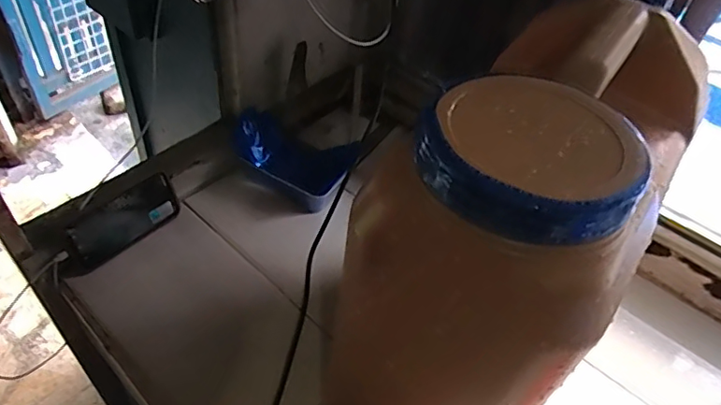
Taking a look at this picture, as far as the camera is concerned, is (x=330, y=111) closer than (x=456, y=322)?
No

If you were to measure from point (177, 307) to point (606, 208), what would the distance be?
1.768 feet

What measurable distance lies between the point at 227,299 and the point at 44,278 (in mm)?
233

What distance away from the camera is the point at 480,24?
0.818 meters

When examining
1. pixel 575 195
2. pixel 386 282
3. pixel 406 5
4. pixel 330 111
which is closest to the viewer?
pixel 575 195

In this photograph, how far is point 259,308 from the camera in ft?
2.183

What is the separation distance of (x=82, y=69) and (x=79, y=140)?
0.330 meters

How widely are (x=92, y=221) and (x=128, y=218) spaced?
48 mm

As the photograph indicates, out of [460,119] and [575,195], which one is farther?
[460,119]

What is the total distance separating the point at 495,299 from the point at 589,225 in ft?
0.213

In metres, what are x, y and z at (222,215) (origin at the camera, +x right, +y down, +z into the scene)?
(-0.203, 0.019, 0.748)

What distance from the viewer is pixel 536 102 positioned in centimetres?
31.8

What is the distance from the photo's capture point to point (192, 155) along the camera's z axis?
756 mm

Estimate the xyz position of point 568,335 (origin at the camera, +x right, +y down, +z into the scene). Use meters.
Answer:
(0.109, 0.071, 0.294)

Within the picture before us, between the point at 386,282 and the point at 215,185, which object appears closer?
the point at 386,282

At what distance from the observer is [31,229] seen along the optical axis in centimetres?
65.9

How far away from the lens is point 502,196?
26.6 cm

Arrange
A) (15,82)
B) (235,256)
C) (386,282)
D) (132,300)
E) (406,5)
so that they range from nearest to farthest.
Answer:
(386,282)
(132,300)
(235,256)
(406,5)
(15,82)

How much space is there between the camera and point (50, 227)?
630mm

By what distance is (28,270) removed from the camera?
23.97 inches

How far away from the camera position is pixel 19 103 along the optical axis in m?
1.963

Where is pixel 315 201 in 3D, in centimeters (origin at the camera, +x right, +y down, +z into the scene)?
(-6.7, -0.1, 76.1)

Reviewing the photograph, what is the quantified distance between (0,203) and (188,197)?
26.2cm
